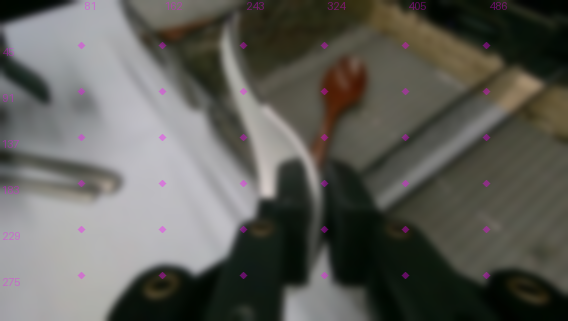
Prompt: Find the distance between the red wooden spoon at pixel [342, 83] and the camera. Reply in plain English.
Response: 11.2 in, roughly.

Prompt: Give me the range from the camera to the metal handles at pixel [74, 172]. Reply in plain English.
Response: Maybe 9.9 in.

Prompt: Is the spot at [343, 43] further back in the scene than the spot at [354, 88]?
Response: Yep

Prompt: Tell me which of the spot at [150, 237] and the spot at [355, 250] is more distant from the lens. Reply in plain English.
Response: My answer is the spot at [150, 237].

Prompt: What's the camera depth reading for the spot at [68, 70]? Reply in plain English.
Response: I'd estimate 13.4 in.

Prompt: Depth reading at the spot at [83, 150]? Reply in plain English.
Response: Around 10.8 in.

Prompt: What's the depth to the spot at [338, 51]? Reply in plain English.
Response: About 13.1 in.

